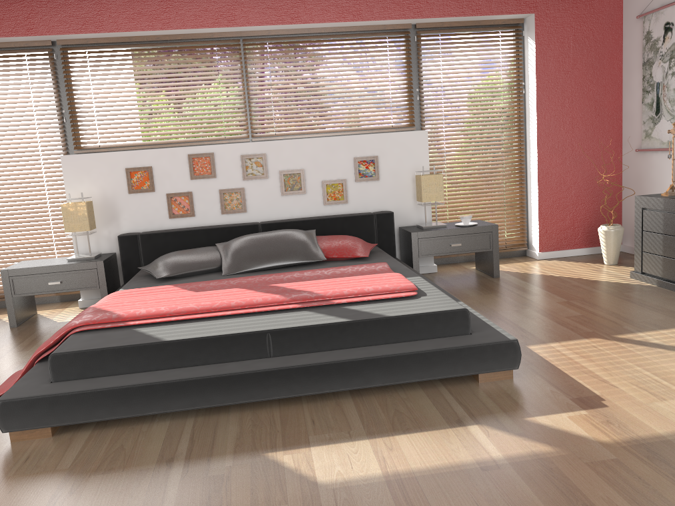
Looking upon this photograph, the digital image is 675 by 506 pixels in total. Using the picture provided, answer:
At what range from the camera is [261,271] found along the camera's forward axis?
399cm

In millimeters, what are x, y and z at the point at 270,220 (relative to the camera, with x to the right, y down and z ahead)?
(-548, -263, 4814)

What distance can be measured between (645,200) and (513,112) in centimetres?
154

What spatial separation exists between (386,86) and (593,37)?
1.82m

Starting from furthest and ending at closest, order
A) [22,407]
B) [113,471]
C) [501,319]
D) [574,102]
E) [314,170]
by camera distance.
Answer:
1. [574,102]
2. [314,170]
3. [501,319]
4. [22,407]
5. [113,471]

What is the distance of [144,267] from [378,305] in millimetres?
2003

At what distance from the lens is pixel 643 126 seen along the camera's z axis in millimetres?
4905

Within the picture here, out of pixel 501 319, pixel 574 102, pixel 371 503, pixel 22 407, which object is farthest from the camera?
pixel 574 102

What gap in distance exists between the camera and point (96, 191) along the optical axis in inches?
181

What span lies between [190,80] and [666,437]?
4.17m

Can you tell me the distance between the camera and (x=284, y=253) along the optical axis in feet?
13.3

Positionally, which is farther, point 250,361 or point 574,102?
point 574,102

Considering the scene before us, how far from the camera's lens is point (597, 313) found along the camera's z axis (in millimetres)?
3525

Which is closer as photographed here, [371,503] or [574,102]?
[371,503]

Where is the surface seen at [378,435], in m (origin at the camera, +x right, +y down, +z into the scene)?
(0.15, 0.68, 2.21)

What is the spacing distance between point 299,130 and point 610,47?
109 inches

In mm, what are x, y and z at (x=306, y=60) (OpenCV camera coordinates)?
(-259, -1623, 4990)

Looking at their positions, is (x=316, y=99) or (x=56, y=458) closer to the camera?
(x=56, y=458)

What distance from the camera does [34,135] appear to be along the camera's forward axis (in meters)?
4.79

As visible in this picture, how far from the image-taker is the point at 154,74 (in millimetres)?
4844

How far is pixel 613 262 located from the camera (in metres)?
4.82

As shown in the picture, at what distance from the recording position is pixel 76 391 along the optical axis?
2.38 meters

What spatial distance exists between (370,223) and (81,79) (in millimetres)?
2582
